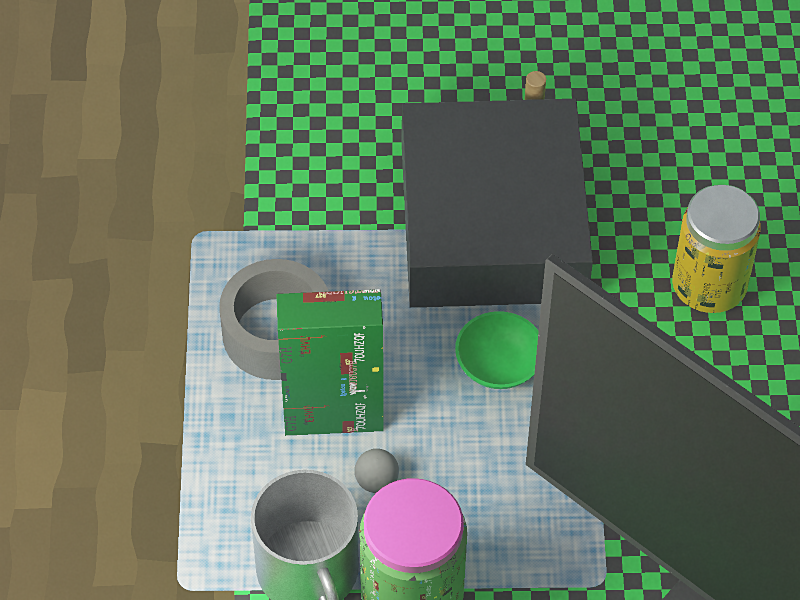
Can you estimate how far the ball at x=376, y=470 is from the jar at x=716, y=248?
Options: 0.3 m | 0.4 m
Answer: 0.4 m
How far back from the lens is the jar at x=716, y=248?
Options: 1.0 m | 2.2 m | 4.5 m
Answer: 2.2 m
I want to know how far the spot at x=235, y=296 is from the camera.
Options: 4.4 m | 2.2 m
Answer: 2.2 m
Camera-to-ball at x=376, y=470 range?
Options: 1.0 m | 0.2 m | 2.1 m | 0.4 m
Answer: 2.1 m
Quick one: the spot at x=587, y=290 or the spot at x=766, y=147, which is farther out from the camera?
Options: the spot at x=766, y=147 | the spot at x=587, y=290
Answer: the spot at x=766, y=147
Depth estimate for the spot at x=354, y=194, please.
Options: 3.9 m | 2.3 m | 1.4 m | 6.6 m
Answer: 2.3 m
Determine the distance from the spot at x=241, y=273 to the spot at x=587, y=290.
Options: 0.5 m | 1.0 m | 1.7 m
Answer: 0.5 m
Tell me the distance between the camera and the spot at x=182, y=284.
Options: 4.7 m | 3.2 m
Answer: 3.2 m
